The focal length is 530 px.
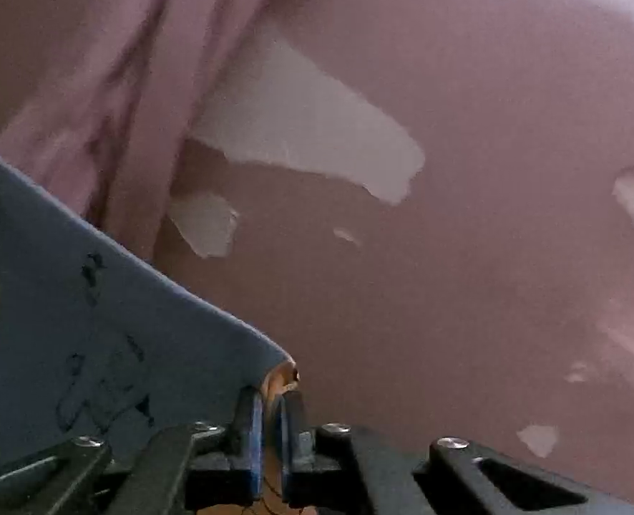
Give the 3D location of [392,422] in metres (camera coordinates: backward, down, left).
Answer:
(-0.426, 0.136, -0.064)

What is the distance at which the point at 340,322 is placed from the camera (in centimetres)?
45.3

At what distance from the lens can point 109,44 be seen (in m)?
0.44

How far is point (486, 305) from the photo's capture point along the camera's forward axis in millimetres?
401

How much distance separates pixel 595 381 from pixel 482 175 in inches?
7.23

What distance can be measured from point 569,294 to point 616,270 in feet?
0.14

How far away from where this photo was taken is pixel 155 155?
1.541 ft

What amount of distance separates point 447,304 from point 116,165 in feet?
1.07

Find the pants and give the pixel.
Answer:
(36, 298)

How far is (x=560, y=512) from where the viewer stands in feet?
0.22

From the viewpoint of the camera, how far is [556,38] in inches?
15.11

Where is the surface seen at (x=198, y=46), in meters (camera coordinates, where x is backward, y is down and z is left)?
(-0.437, -0.188, 0.102)

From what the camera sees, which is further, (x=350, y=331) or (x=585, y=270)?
(x=350, y=331)

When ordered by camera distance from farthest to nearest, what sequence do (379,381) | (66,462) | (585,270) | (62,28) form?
(62,28), (379,381), (585,270), (66,462)

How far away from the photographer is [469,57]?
0.42 meters

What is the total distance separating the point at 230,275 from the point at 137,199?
0.12 metres

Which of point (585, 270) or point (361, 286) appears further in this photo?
point (361, 286)

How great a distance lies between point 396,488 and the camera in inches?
3.10
